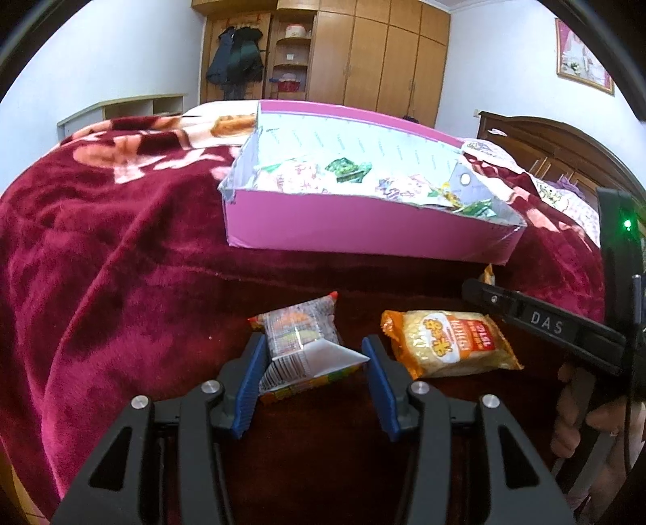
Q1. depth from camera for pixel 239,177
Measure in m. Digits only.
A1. 0.182

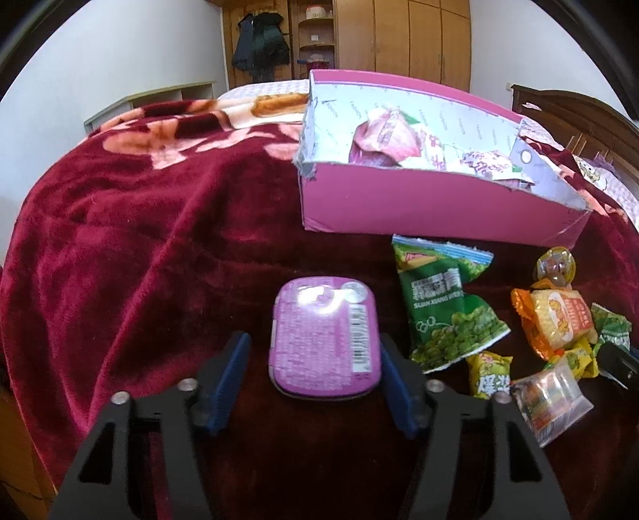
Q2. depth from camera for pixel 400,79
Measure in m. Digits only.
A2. 0.184

